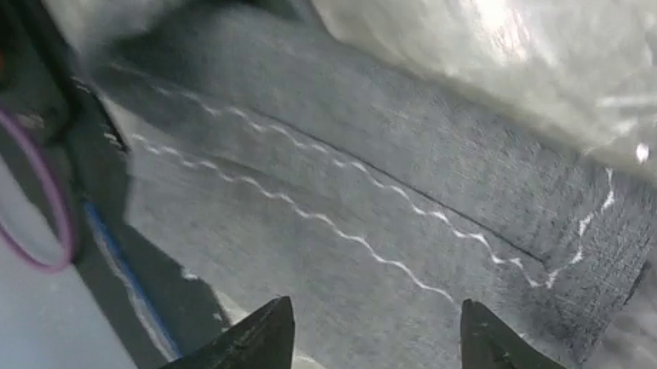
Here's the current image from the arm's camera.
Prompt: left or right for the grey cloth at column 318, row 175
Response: Left

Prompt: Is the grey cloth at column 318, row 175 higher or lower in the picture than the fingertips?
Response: Higher

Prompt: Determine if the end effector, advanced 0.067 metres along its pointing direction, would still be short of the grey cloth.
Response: Yes

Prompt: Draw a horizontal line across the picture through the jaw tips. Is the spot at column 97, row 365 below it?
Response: Yes

